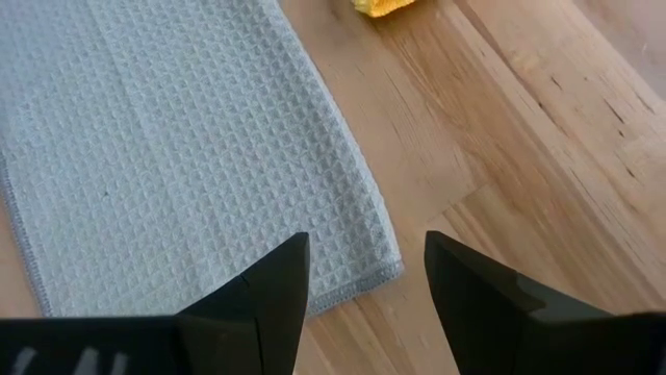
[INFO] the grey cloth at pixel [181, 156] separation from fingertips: 133 millimetres.
